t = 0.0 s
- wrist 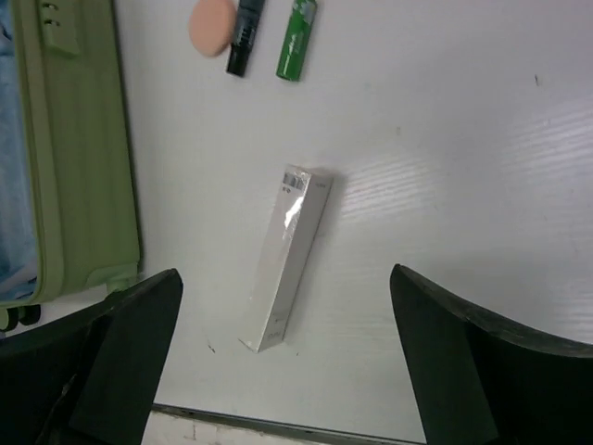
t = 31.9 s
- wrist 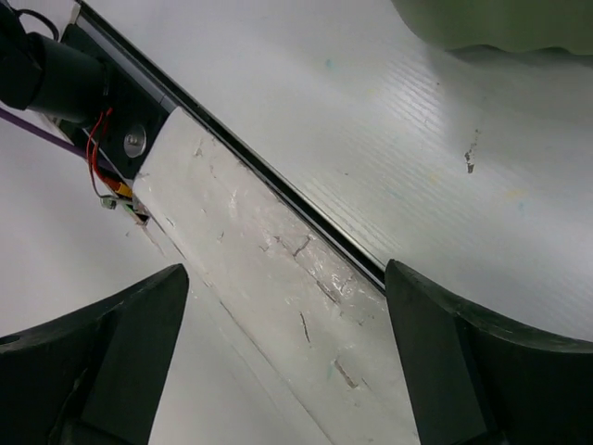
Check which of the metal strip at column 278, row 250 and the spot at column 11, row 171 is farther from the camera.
spot at column 11, row 171
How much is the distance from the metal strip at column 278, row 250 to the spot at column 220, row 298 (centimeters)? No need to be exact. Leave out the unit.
6
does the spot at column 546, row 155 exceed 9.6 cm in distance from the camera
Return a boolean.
True
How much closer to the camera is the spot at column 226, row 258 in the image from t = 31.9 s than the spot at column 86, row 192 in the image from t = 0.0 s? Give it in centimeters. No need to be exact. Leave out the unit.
12
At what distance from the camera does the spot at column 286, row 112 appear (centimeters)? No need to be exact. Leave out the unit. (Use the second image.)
25
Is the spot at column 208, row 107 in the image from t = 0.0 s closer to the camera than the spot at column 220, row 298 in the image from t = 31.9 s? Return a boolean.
False
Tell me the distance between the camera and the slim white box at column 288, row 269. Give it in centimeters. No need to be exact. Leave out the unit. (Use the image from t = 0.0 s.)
32
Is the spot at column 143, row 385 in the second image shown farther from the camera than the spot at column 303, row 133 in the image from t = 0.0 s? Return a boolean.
False
